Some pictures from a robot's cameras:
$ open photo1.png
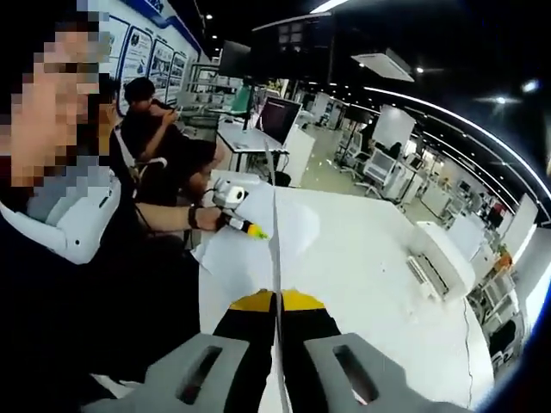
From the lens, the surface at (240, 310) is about 9 centimetres away.
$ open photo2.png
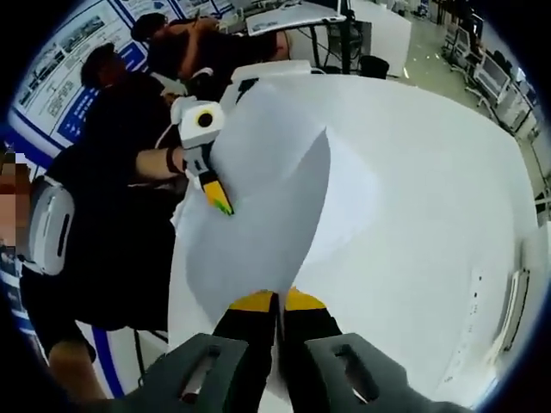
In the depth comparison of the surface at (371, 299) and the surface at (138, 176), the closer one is the surface at (371, 299).
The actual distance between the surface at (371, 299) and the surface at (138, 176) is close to 59 centimetres.
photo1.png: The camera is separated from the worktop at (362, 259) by 57 centimetres.
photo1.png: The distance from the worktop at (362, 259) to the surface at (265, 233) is 37 centimetres.
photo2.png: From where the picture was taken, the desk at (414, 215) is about 23 centimetres away.
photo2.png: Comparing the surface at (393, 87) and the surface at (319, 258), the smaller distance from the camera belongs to the surface at (319, 258).
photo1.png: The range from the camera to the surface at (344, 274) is 50 centimetres.
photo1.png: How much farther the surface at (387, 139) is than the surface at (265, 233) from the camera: 442 centimetres.
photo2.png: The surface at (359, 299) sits 21 centimetres from the camera.
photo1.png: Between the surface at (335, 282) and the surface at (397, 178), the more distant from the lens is the surface at (397, 178).
